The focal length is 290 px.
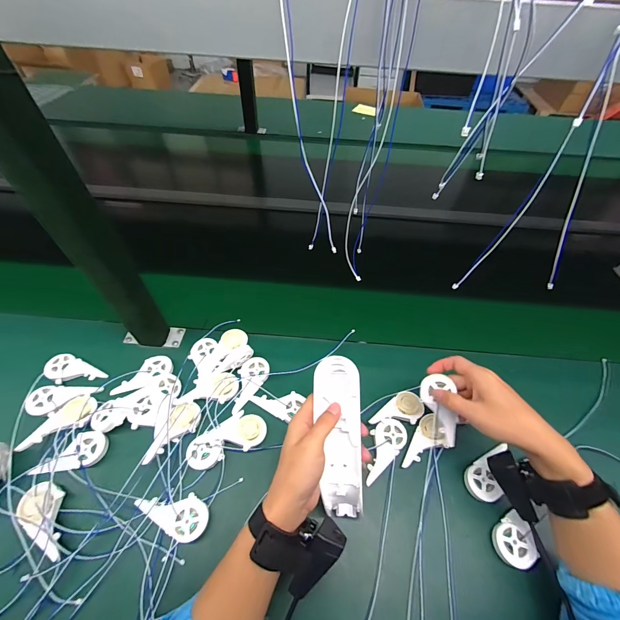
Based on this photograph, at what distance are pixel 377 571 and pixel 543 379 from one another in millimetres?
547

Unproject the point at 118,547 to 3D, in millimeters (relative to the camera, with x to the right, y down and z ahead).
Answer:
(-224, 279, 344)

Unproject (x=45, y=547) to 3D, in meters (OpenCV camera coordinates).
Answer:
(-0.305, 0.274, 0.339)

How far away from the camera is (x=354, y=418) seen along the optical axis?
33.5 cm

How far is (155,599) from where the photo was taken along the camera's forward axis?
0.322 m

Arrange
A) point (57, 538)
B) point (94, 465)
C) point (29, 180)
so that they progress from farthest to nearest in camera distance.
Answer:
point (94, 465)
point (57, 538)
point (29, 180)

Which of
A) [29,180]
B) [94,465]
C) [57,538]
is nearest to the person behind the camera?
[29,180]

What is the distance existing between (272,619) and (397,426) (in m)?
0.260

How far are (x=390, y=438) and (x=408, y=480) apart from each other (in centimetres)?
5.6

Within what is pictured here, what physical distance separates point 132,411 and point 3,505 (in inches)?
6.19

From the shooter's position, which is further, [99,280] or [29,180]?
[99,280]

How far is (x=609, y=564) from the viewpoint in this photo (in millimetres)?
275

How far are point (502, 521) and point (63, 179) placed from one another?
638 mm

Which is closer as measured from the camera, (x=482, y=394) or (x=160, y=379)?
(x=482, y=394)

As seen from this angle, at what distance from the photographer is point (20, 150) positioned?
0.852 ft

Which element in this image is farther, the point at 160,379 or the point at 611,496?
the point at 160,379

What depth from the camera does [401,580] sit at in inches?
13.40

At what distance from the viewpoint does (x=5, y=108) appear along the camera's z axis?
9.54 inches

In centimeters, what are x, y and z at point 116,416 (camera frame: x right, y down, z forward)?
(-28.0, 15.5, 42.5)

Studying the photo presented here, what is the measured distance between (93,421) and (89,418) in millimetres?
10

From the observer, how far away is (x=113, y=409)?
429 millimetres

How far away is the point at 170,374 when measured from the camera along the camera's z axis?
47.1 centimetres

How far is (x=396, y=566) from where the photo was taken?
0.349 m
